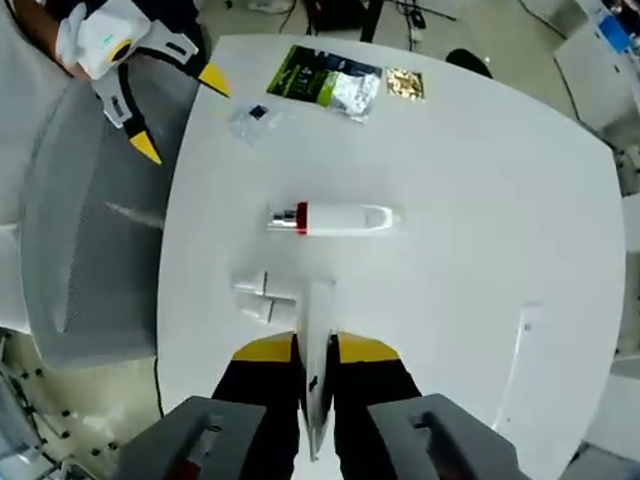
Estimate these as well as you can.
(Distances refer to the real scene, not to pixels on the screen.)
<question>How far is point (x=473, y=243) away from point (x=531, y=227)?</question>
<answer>~5.9 in</answer>
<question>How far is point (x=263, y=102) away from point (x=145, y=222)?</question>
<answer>~9.8 in</answer>
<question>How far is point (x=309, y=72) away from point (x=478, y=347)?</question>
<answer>~19.9 in</answer>
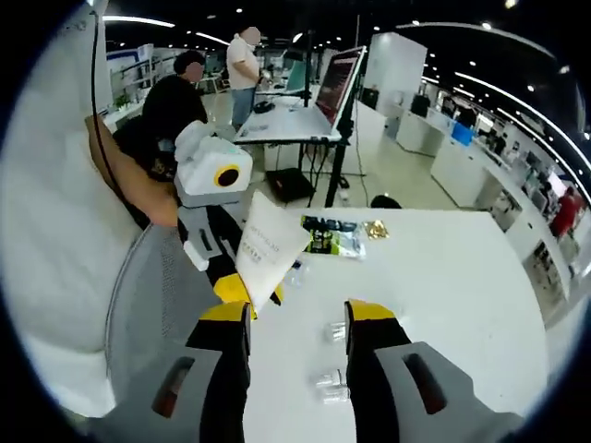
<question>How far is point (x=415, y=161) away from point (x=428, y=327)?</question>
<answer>~126.8 in</answer>
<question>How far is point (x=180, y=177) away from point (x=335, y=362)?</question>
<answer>~13.7 in</answer>
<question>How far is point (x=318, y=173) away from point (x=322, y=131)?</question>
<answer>~61.9 in</answer>
